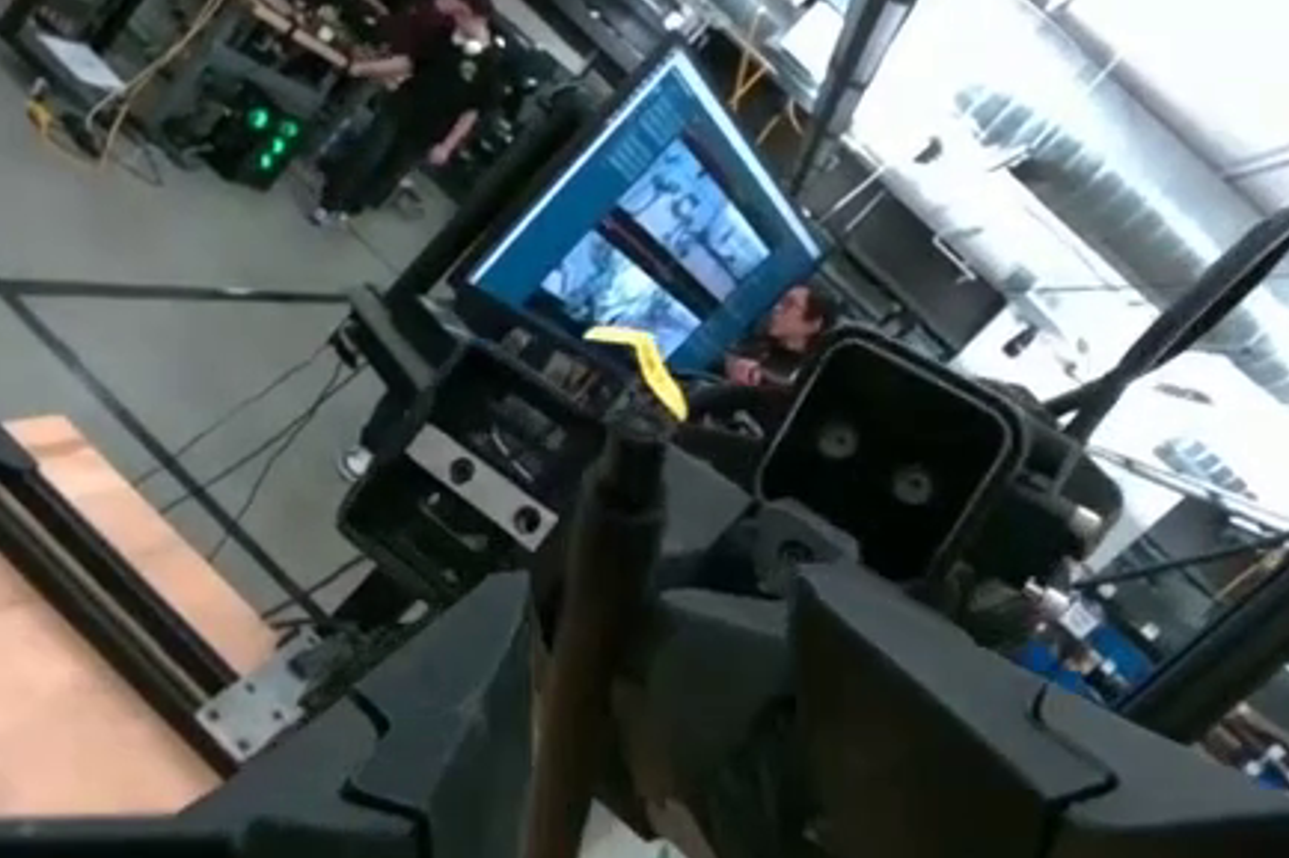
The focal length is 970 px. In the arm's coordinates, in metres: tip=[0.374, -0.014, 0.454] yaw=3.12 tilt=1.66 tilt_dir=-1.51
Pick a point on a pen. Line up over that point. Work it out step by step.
Pen: at (589, 627)
Spot straight below the gripper: (631, 621)
Gap right in the picture: about -0.002 m
Gap up in the picture: about 0.002 m
Picture right, in the arm's axes = (cos(yaw), sin(yaw)) = (cos(3.12), sin(3.12)) = (-1.000, 0.022)
Picture up, in the arm's axes = (-sin(yaw), cos(yaw)) = (-0.022, -1.000)
Move = gap right * picture right + gap up * picture up = -0.002 * (-1.000, 0.022) + 0.002 * (-0.022, -1.000) = (0.002, -0.002) m
Goal = tip + move = (0.374, -0.014) + (0.002, -0.002) = (0.376, -0.016) m
Distance to move = sqrt(0.002^2 + (-0.002)^2) = 0.003 m
Lined up to begin with (within 0.02 m)? 0.003 < 0.02, so yes
